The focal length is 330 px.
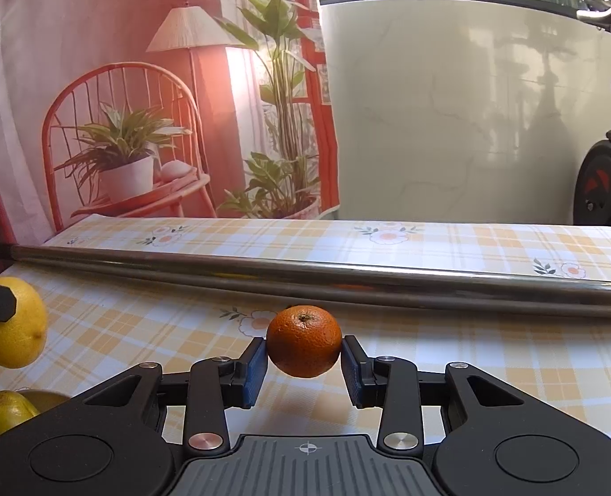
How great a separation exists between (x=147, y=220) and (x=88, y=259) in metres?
0.167

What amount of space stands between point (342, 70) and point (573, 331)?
121.3 cm

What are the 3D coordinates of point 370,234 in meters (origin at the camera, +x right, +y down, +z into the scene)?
(0.068, -0.014, 0.344)

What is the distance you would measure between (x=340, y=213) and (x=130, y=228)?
1.013 m

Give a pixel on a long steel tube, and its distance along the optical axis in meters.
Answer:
[319,276], 0.233 meters

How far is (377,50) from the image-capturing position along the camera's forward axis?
1.064 meters

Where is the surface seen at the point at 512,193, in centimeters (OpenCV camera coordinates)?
(82.9, -23.2, 114.0)

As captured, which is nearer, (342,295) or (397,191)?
(342,295)

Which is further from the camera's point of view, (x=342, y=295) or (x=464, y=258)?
(x=464, y=258)

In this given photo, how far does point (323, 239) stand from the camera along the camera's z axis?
34.4 cm

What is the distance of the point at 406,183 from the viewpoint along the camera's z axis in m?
1.260

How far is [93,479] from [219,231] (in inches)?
14.66

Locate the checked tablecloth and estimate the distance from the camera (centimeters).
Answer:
(519, 369), 15.6 centimeters

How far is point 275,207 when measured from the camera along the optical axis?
1.043 metres

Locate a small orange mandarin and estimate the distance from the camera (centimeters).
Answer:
(304, 341), 13.1 centimeters

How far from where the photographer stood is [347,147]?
4.130ft

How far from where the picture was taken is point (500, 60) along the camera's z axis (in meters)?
0.935

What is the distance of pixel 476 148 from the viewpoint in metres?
1.117

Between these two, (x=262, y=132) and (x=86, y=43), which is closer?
(x=86, y=43)

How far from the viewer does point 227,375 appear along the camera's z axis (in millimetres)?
95
